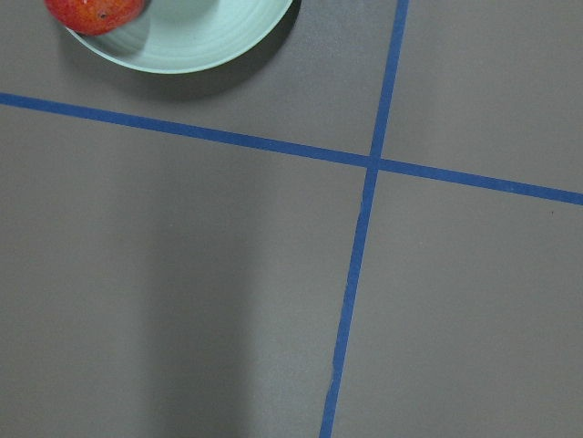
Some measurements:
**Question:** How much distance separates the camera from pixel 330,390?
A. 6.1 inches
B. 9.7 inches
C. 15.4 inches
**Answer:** C

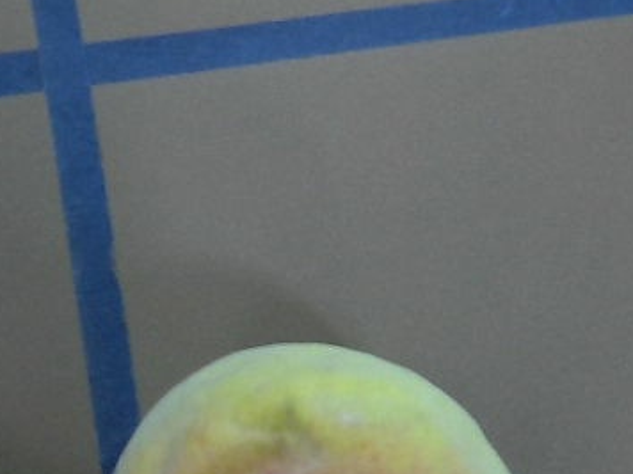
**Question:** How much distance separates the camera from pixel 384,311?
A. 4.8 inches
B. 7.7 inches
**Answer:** B

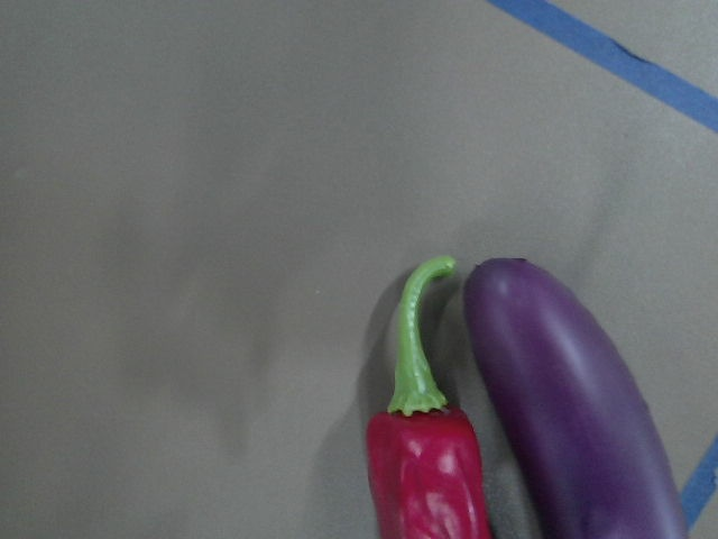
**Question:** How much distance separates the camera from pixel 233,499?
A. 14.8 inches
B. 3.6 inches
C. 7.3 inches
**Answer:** C

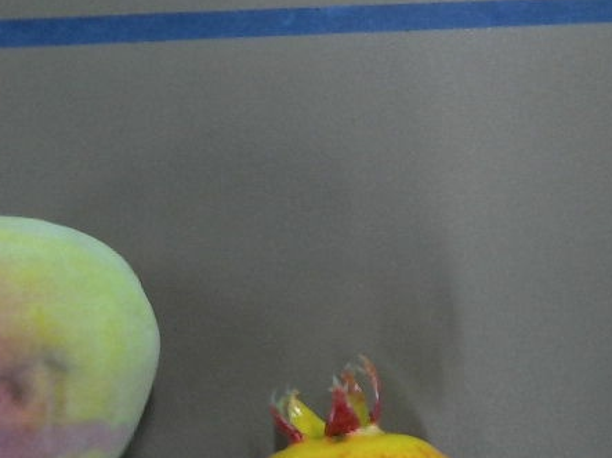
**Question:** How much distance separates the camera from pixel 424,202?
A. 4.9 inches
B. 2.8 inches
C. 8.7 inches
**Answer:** C

